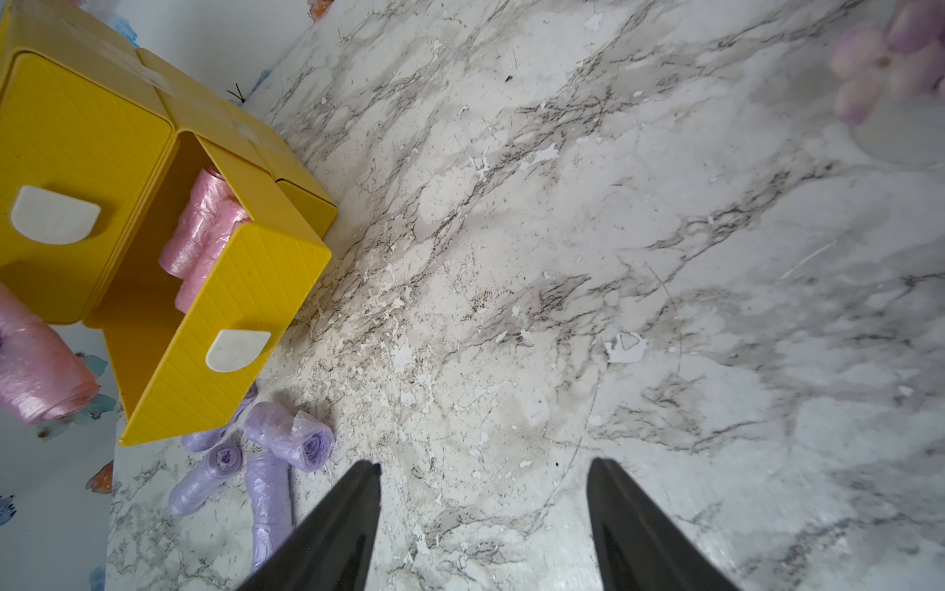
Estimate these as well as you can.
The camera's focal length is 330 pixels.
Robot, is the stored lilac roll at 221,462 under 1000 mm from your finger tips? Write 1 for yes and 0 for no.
1
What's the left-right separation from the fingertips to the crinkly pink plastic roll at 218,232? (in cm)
Looks like 21.2 cm left.
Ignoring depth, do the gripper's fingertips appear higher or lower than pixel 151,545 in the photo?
In the photo, the gripper's fingertips appear higher than pixel 151,545.
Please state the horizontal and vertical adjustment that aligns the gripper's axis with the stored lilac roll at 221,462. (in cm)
The gripper should go 28.5 cm left and 23.4 cm down.
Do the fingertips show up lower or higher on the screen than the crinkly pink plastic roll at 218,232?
In the 2D image, the fingertips appear lower than the crinkly pink plastic roll at 218,232.
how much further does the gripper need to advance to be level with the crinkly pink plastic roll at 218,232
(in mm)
198 mm or so.
